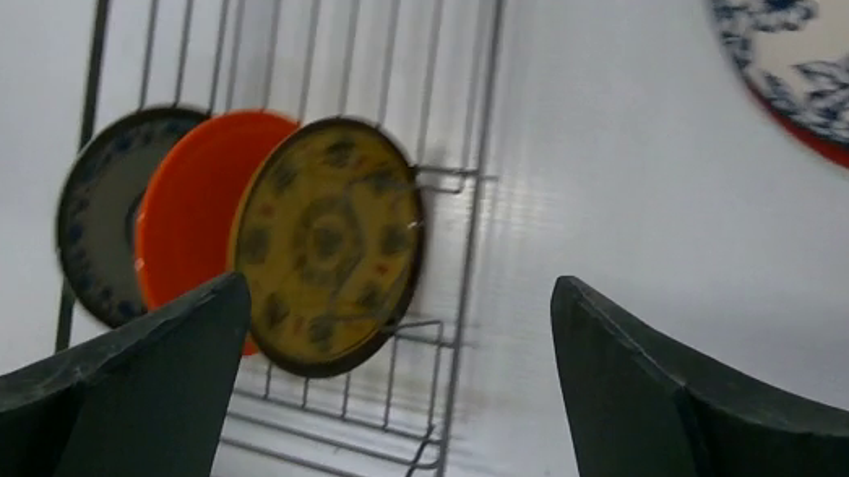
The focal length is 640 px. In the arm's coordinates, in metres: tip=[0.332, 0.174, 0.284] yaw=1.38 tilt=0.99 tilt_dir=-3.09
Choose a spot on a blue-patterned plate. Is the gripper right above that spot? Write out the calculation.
Blue-patterned plate: pixel (109, 176)
Where the gripper would land: (562, 268)
Offset right in the picture ≈ -0.249 m
Offset up in the picture ≈ 0.056 m
Picture right, in the arm's axes = (cos(yaw), sin(yaw)) = (cos(1.38), sin(1.38)) = (0.190, 0.982)
Picture up, in the arm's axes = (-sin(yaw), cos(yaw)) = (-0.982, 0.190)
Move = offset right * picture right + offset up * picture up = -0.249 * (0.190, 0.982) + 0.056 * (-0.982, 0.190) = (-0.102, -0.234) m
Target = tip + move = (0.332, 0.174) + (-0.102, -0.234) = (0.230, -0.060) m
Length of the move = sqrt((-0.102)^2 + (-0.234)^2) = 0.255 m
Lined up (within 0.02 m)? 0.255 >= 0.02, so no
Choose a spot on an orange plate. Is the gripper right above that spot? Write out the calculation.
Orange plate: pixel (192, 197)
Where the gripper would land: (562, 268)
Offset right in the picture ≈ -0.184 m
Offset up in the picture ≈ 0.040 m
Picture right, in the arm's axes = (cos(yaw), sin(yaw)) = (cos(1.38), sin(1.38)) = (0.190, 0.982)
Picture up, in the arm's axes = (-sin(yaw), cos(yaw)) = (-0.982, 0.190)
Move = offset right * picture right + offset up * picture up = -0.184 * (0.190, 0.982) + 0.040 * (-0.982, 0.190) = (-0.074, -0.173) m
Target = tip + move = (0.332, 0.174) + (-0.074, -0.173) = (0.258, 0.001) m
Length of the move = sqrt((-0.074)^2 + (-0.173)^2) = 0.188 m
Lined up (within 0.02 m)? 0.188 >= 0.02, so no
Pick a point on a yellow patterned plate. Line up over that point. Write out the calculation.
Yellow patterned plate: pixel (330, 221)
Where the gripper would land: (562, 268)
Offset right in the picture ≈ -0.123 m
Offset up in the picture ≈ 0.028 m
Picture right, in the arm's axes = (cos(yaw), sin(yaw)) = (cos(1.38), sin(1.38)) = (0.190, 0.982)
Picture up, in the arm's axes = (-sin(yaw), cos(yaw)) = (-0.982, 0.190)
Move = offset right * picture right + offset up * picture up = -0.123 * (0.190, 0.982) + 0.028 * (-0.982, 0.190) = (-0.051, -0.115) m
Target = tip + move = (0.332, 0.174) + (-0.051, -0.115) = (0.281, 0.059) m
Length of the move = sqrt((-0.051)^2 + (-0.115)^2) = 0.126 m
Already lined up (within 0.02 m)? 0.126 >= 0.02, so no
